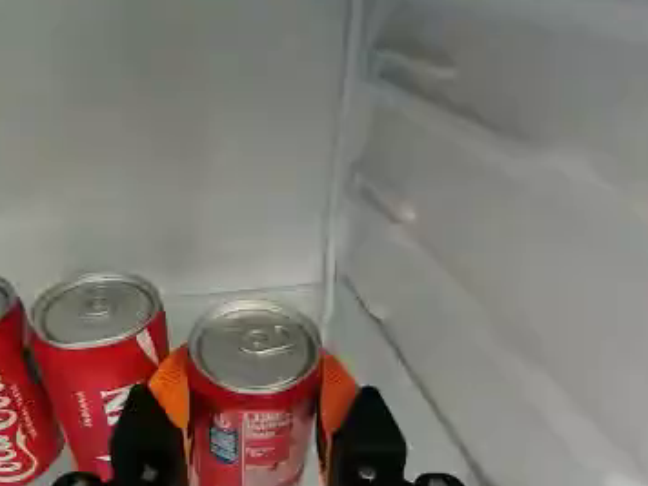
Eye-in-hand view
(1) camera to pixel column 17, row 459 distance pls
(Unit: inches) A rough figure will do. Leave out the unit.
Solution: 7
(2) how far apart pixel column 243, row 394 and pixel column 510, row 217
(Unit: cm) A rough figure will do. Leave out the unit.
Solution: 16
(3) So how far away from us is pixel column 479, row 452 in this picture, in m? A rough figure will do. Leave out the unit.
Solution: 0.25
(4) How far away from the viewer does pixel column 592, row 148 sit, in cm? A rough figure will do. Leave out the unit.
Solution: 19
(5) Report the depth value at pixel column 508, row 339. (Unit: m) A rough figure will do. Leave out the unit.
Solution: 0.23
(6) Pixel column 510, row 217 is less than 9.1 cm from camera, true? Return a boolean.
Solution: false
